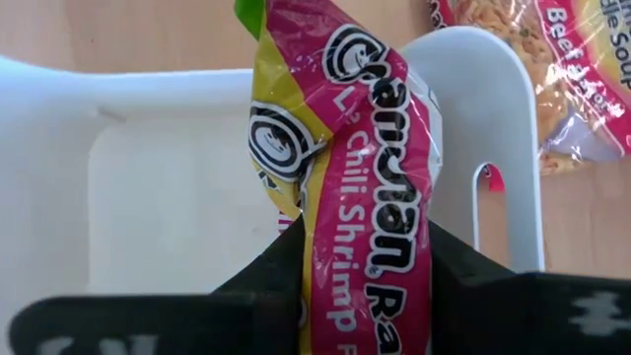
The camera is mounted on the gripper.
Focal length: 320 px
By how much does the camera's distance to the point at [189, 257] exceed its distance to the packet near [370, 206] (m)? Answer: 0.104m
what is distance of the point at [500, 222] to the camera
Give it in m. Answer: 0.169m
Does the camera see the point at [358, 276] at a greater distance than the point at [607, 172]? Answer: No
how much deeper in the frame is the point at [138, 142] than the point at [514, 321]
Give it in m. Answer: 0.132m
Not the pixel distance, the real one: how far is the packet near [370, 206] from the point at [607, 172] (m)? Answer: 0.176m
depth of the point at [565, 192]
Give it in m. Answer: 0.169m
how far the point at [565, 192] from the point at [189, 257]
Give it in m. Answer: 0.204m
